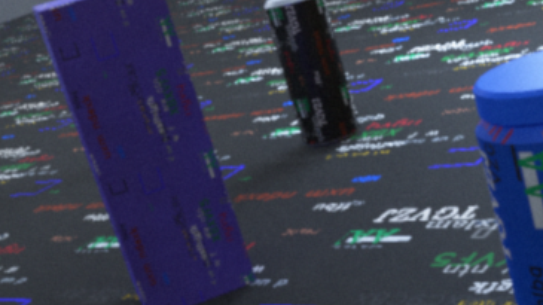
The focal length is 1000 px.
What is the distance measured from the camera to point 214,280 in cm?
61.7

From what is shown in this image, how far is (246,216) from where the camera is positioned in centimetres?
76.0

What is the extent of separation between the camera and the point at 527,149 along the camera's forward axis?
386mm

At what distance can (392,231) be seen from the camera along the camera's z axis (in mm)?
638

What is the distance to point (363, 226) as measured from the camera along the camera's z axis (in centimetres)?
66.2

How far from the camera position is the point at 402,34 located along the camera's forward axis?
132.1 centimetres

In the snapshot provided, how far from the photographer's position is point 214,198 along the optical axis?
60.8 cm

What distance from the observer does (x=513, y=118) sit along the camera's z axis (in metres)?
0.388
